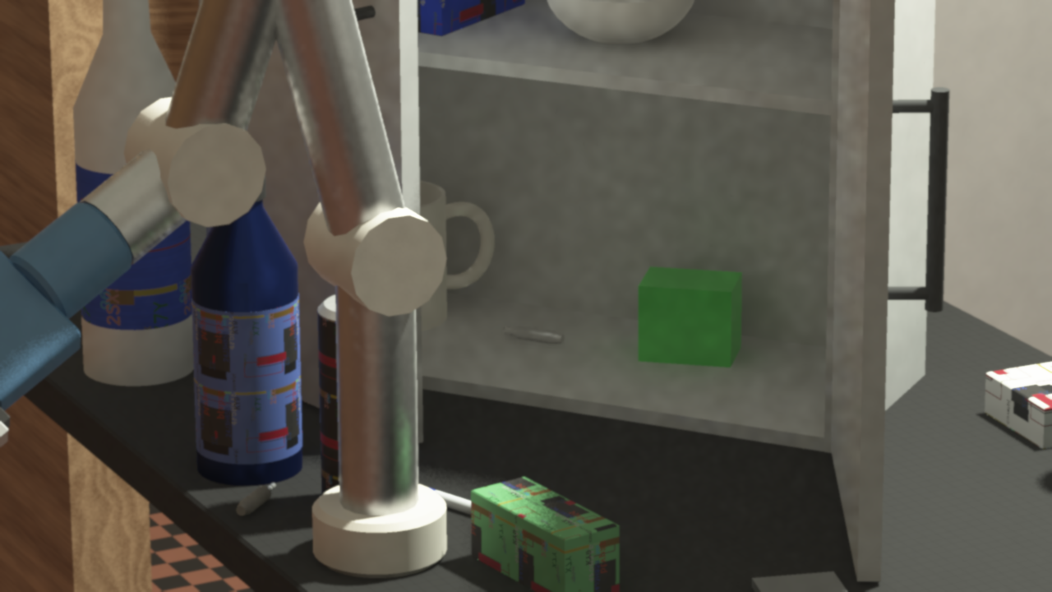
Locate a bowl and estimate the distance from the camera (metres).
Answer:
(620,18), 2.664 metres

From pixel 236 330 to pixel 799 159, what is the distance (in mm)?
442

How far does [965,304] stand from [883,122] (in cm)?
244.7

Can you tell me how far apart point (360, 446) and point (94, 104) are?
0.402 m

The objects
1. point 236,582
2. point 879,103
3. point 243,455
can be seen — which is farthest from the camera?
point 236,582

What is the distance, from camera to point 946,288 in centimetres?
474.0

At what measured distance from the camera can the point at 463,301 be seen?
9.518 feet

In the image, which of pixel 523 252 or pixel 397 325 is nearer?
pixel 397 325

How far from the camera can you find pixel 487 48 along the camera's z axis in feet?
8.814

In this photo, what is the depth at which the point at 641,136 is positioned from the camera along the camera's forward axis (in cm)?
281.6

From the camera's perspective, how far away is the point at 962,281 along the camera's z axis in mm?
4748

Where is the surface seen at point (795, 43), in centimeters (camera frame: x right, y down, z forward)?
(17.9, -16.7, 269.5)

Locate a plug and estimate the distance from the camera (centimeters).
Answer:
[255, 499], 254.2 centimeters

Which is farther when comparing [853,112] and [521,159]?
[521,159]

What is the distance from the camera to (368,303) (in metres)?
2.384

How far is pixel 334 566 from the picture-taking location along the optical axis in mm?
2446

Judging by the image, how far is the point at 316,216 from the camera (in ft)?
7.940

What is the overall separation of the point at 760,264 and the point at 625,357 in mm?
115

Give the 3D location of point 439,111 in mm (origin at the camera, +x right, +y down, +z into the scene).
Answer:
(-61, -130, 2879)
